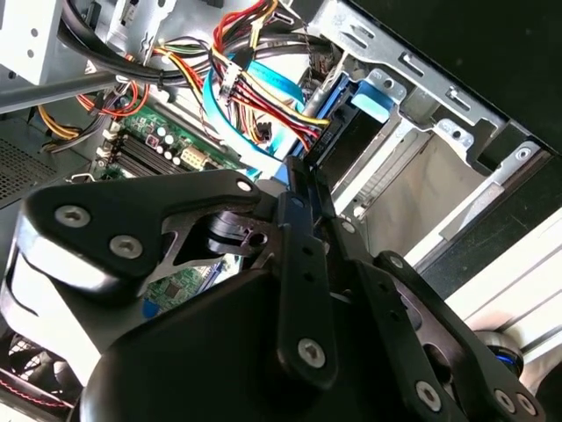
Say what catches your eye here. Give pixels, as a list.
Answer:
- light-blue ribbon cable [226, 130]

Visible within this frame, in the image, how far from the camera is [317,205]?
0.447 feet

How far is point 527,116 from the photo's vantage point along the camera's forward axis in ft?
0.400

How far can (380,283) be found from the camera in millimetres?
96

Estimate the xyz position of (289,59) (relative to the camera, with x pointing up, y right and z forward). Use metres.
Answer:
(0.121, 0.008, 0.280)

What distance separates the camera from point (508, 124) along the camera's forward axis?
128 mm

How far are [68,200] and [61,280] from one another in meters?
0.017

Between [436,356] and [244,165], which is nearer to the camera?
[436,356]

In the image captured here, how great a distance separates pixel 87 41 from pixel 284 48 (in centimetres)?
12.2

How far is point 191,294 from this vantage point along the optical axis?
409 mm

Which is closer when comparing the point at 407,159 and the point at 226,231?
the point at 226,231

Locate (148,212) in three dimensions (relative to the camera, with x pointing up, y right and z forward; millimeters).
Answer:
(-1, -31, 83)

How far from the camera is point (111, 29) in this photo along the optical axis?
0.800ft

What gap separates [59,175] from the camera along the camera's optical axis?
1.056 feet

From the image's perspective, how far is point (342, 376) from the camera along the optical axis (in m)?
0.072

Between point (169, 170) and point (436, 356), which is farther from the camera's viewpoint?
point (169, 170)

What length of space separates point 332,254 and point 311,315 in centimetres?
4.4

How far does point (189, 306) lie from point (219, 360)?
0.046 ft
